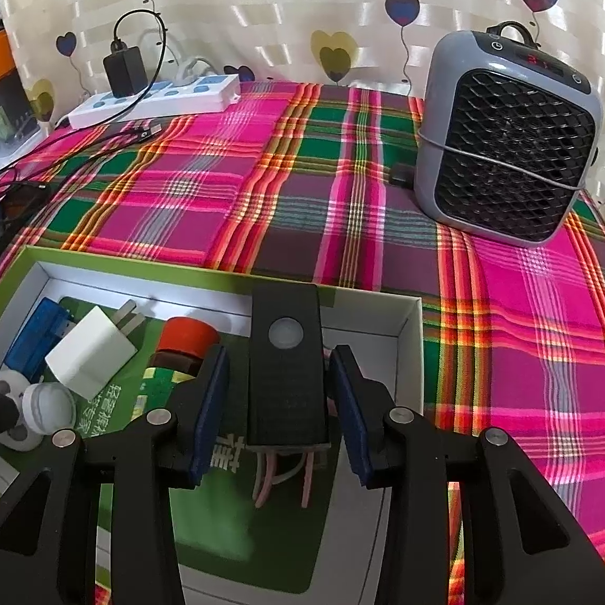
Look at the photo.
Question: Let's figure out how wide the black textured block at (289,415) is. Answer in a sentence.
Answer: Width-wise, the black textured block at (289,415) comes in at 1.0 inches.

Question: How do the grey heater and the black textured block at (289,415) compare, which is closer to the camera? Answer in a sentence.
Answer: Comparing the grey heater with the black textured block at (289,415), the nearer to the camera is the black textured block.

